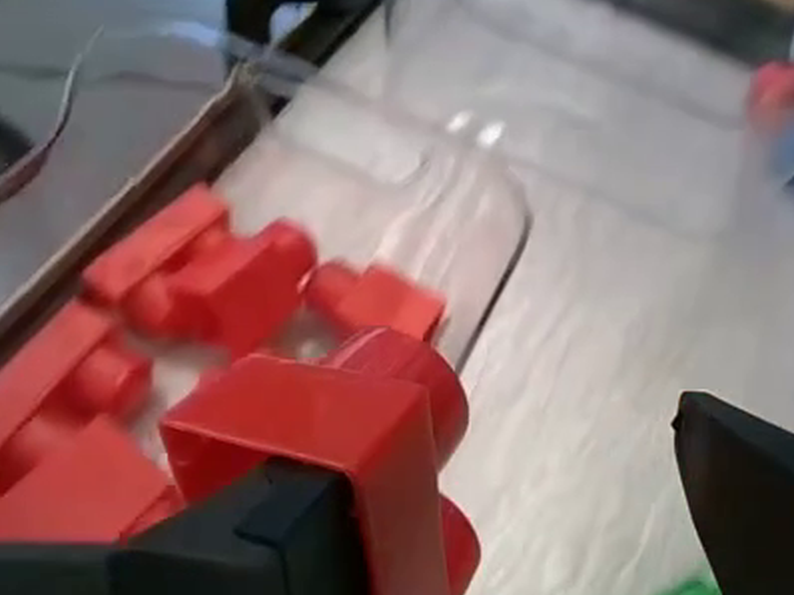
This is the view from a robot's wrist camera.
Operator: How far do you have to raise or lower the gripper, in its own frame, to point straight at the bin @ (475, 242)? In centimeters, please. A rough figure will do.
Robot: Down by 3 cm.
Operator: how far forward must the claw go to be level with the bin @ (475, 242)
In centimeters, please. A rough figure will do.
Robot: 24 cm.
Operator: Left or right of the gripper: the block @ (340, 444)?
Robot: Left.
